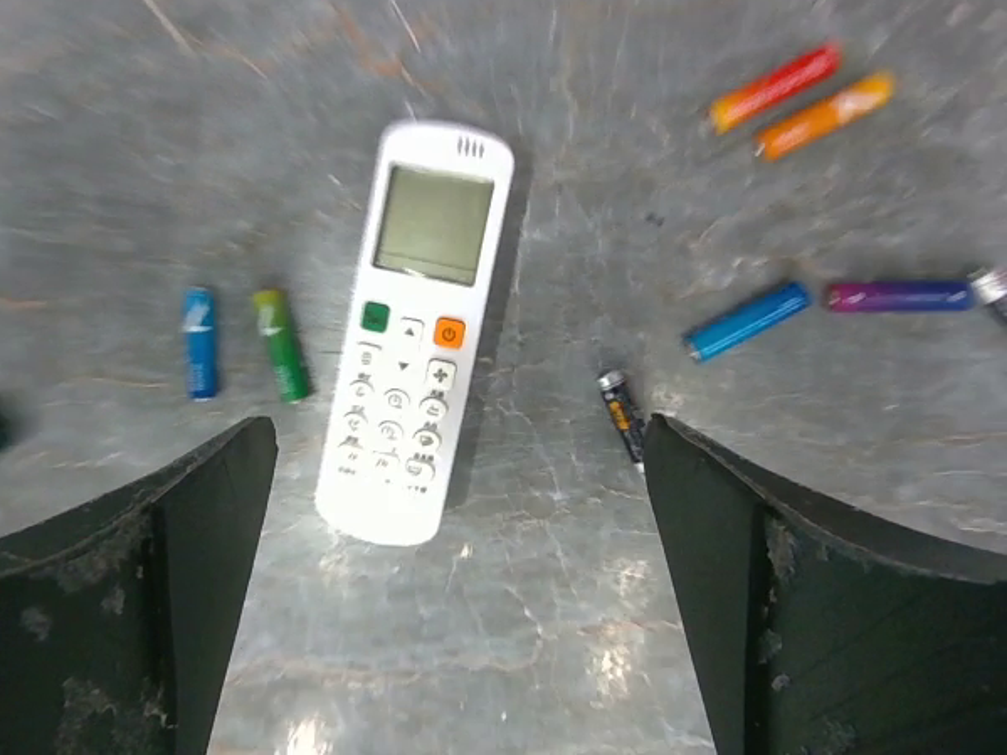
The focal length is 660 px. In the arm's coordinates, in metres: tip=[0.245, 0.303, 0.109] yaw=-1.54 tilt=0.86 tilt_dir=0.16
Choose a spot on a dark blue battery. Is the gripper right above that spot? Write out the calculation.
Dark blue battery: at (769, 310)
Going straight down, the gripper lands at: (497, 393)
Error right in the image: about 0.093 m
Error up in the image: about 0.029 m
Image right, in the arm's axes = (cos(yaw), sin(yaw)) = (cos(-1.54), sin(-1.54)) = (0.031, -1.000)
Image up, in the arm's axes = (-sin(yaw), cos(yaw)) = (1.000, 0.031)
Move = error right * image right + error up * image up = 0.093 * (0.031, -1.000) + 0.029 * (1.000, 0.031) = (0.032, -0.092) m
Goal = tip + move = (0.245, 0.303) + (0.032, -0.092) = (0.277, 0.211) m
Length of the move = sqrt(0.032^2 + (-0.092)^2) = 0.097 m
Lined up (within 0.02 m)? 0.097 >= 0.02, so no
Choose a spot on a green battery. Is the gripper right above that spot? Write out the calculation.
Green battery: at (273, 316)
Going straight down, the gripper lands at: (497, 393)
Error right in the image: about -0.082 m
Error up in the image: about 0.030 m
Image right, in the arm's axes = (cos(yaw), sin(yaw)) = (cos(-1.54), sin(-1.54)) = (0.031, -1.000)
Image up, in the arm's axes = (-sin(yaw), cos(yaw)) = (1.000, 0.031)
Move = error right * image right + error up * image up = -0.082 * (0.031, -1.000) + 0.030 * (1.000, 0.031) = (0.027, 0.083) m
Goal = tip + move = (0.245, 0.303) + (0.027, 0.083) = (0.272, 0.386) m
Length of the move = sqrt(0.027^2 + 0.083^2) = 0.087 m
Lined up (within 0.02 m)? 0.087 >= 0.02, so no
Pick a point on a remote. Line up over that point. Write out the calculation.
Remote: at (441, 187)
Going straight down, the gripper lands at: (497, 393)
Error right in the image: about -0.016 m
Error up in the image: about 0.072 m
Image right, in the arm's axes = (cos(yaw), sin(yaw)) = (cos(-1.54), sin(-1.54)) = (0.031, -1.000)
Image up, in the arm's axes = (-sin(yaw), cos(yaw)) = (1.000, 0.031)
Move = error right * image right + error up * image up = -0.016 * (0.031, -1.000) + 0.072 * (1.000, 0.031) = (0.072, 0.018) m
Goal = tip + move = (0.245, 0.303) + (0.072, 0.018) = (0.317, 0.321) m
Length of the move = sqrt(0.072^2 + 0.018^2) = 0.074 m
Already lined up (within 0.02 m)? 0.074 >= 0.02, so no
